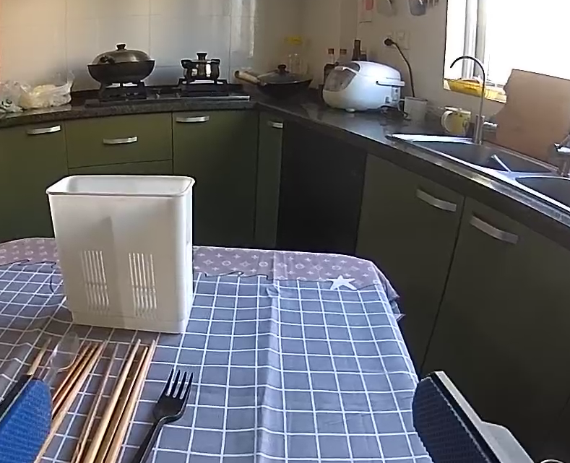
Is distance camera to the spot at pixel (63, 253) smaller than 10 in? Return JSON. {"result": false}
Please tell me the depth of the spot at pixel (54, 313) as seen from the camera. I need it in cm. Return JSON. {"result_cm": 46.3}
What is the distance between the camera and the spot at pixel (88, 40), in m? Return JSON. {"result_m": 2.026}
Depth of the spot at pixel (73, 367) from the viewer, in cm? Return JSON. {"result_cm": 38.5}
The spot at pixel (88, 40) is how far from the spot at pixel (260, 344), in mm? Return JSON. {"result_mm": 2177}
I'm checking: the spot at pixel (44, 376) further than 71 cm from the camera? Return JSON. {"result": false}
